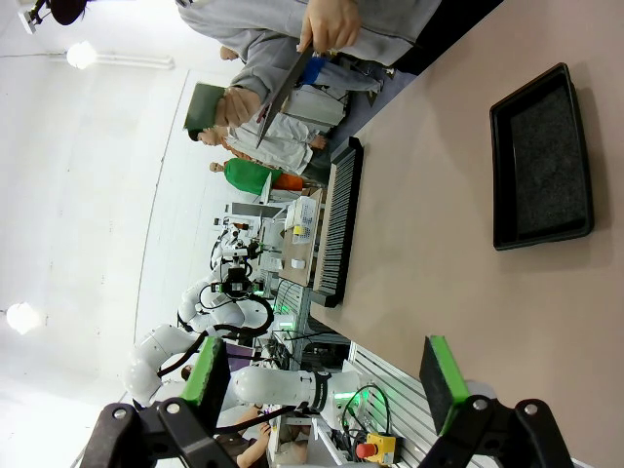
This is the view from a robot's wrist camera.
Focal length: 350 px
Depth-wise, the shallow black tray @ x=543, y=161 or the point at x=88, y=299: which comes first?
=> The shallow black tray @ x=543, y=161
I want to know how far the long black slotted rack @ x=341, y=224 is from the camera.
=> 0.98 meters
camera to the point at x=96, y=164 distance pls
=> 4.74 meters
Please give distance of the shallow black tray @ x=543, y=161 from the point at x=179, y=127.
=> 6.02 meters
What's the range from the camera to the point at x=179, y=127?
=> 5.45 meters
So how far away from us is the point at x=178, y=436 in this picture?
=> 0.08 meters
